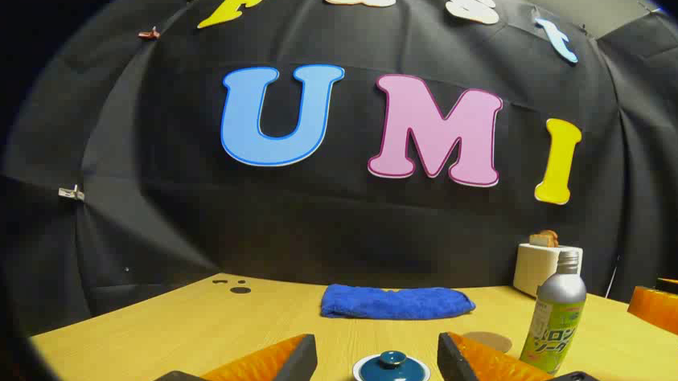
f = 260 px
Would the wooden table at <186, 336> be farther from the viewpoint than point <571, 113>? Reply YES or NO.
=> NO
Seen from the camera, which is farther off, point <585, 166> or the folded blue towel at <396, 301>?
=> point <585, 166>
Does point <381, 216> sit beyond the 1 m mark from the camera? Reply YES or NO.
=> NO
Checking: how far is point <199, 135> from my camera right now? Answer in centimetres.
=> around 63.8 cm
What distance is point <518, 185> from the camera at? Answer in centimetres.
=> around 62.1 cm
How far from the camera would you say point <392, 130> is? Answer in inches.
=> around 24.8 in
